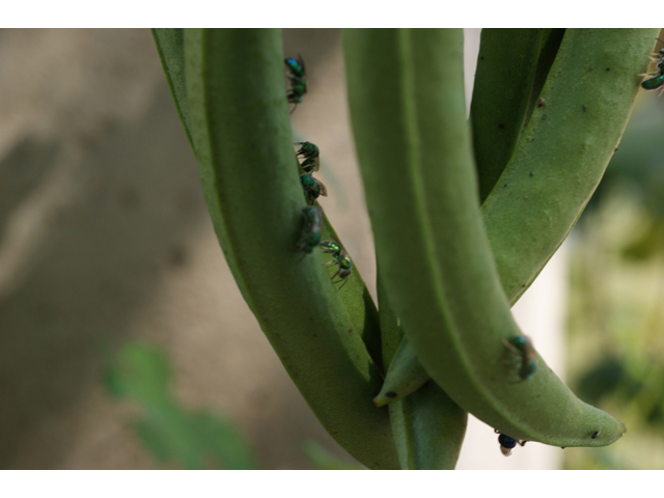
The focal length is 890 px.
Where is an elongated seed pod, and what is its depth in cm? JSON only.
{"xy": [272, 231], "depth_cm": 16.3}
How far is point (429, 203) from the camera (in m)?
0.144
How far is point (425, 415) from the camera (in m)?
0.170
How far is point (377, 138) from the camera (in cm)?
14.2
